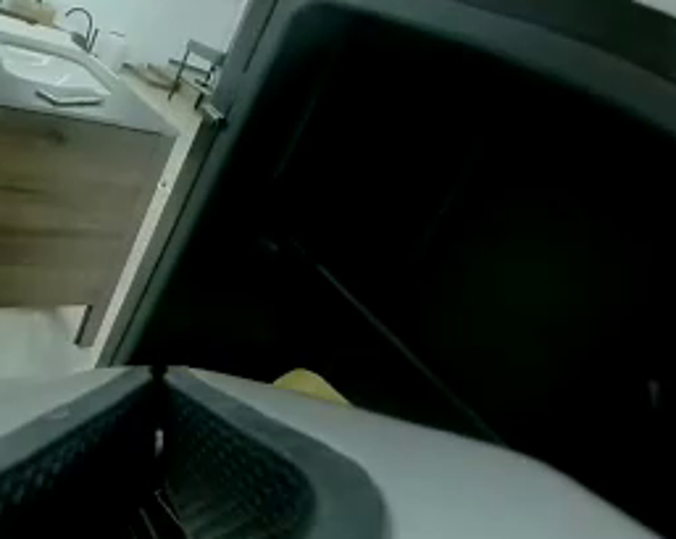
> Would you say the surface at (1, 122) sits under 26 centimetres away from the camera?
no
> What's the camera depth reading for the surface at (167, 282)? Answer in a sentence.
From the viewpoint of this photo, the surface at (167, 282) is 24.3 centimetres away.
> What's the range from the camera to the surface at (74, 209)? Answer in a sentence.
The camera is separated from the surface at (74, 209) by 75.0 centimetres.
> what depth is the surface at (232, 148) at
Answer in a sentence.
The distance from the camera to the surface at (232, 148) comes out to 20.6 centimetres.
